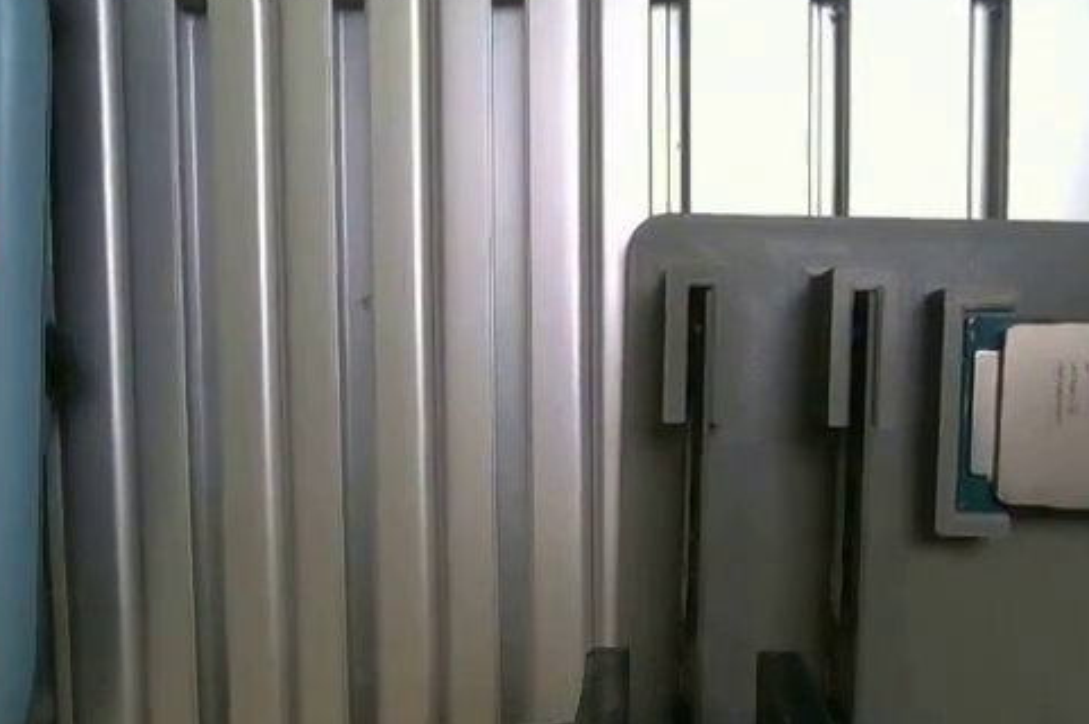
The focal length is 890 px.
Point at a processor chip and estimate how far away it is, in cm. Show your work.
Pixel: (1085, 385)
Opposite edges: (1082, 324), (1082, 507)
Size in the image = 507 - 324 = 183 px
Physical size ≈ 4.2 cm
Distance = focal length × physical size / size in the image = 890 × 4.2 / 183 = 20.4 cm
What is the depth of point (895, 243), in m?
0.215
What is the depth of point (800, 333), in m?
0.216
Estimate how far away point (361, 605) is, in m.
0.230
